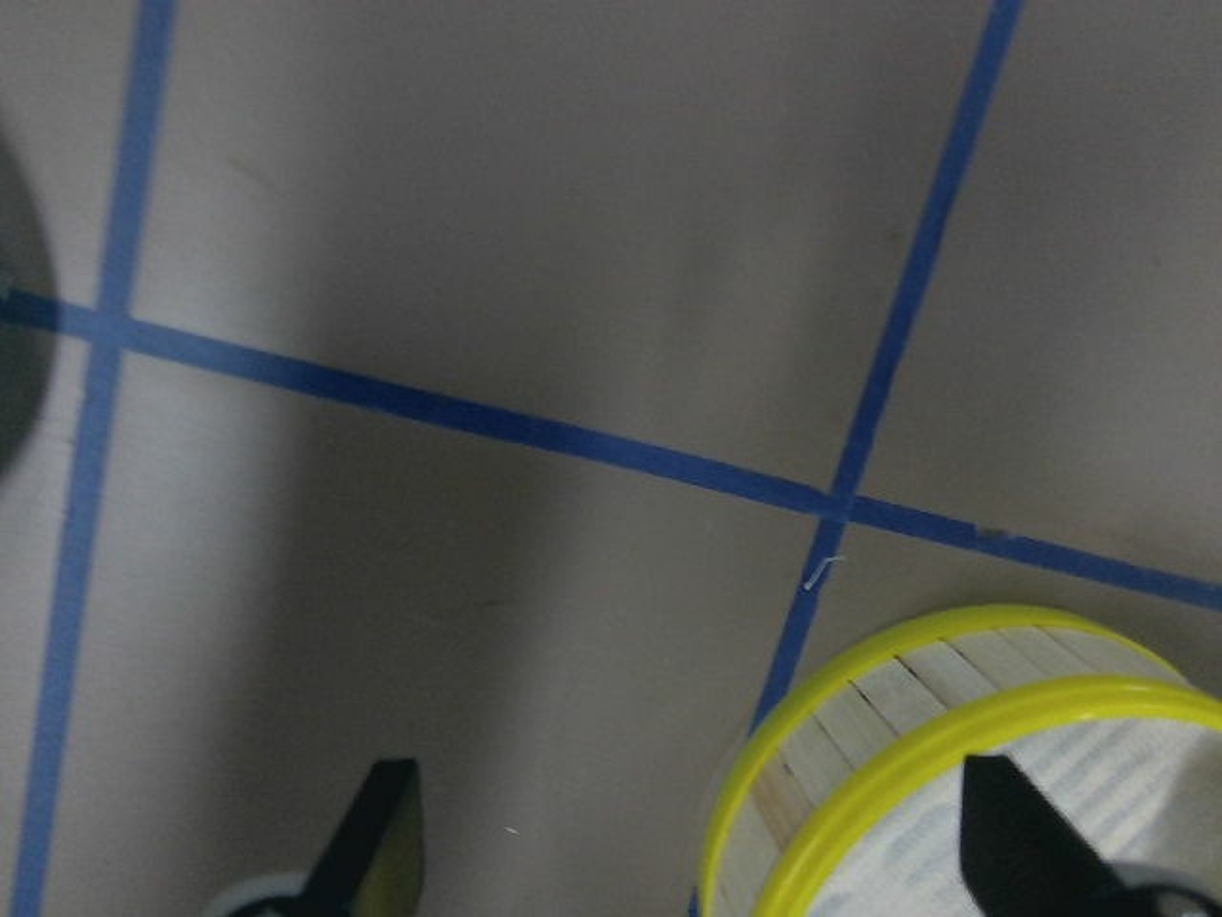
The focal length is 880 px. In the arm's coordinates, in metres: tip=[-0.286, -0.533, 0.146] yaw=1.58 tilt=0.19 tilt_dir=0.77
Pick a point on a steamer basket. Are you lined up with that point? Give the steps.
Steamer basket: at (837, 807)
Where the gripper would land: (597, 530)
Offset right in the image ~ 0.067 m
Offset up in the image ~ -0.075 m
Image right, in the arm's axes = (cos(yaw), sin(yaw)) = (cos(1.58), sin(1.58)) = (-0.009, 1.000)
Image up, in the arm's axes = (-sin(yaw), cos(yaw)) = (-1.000, -0.009)
Move = offset right * image right + offset up * image up = 0.067 * (-0.009, 1.000) + (-0.075) * (-1.000, -0.009) = (0.074, 0.068) m
Goal = tip + move = (-0.286, -0.533) + (0.074, 0.068) = (-0.212, -0.465) m
Length of the move = sqrt(0.074**2 + 0.068**2) = 0.100 m
Lined up (within 0.02 m)? 0.100 >= 0.02, so no
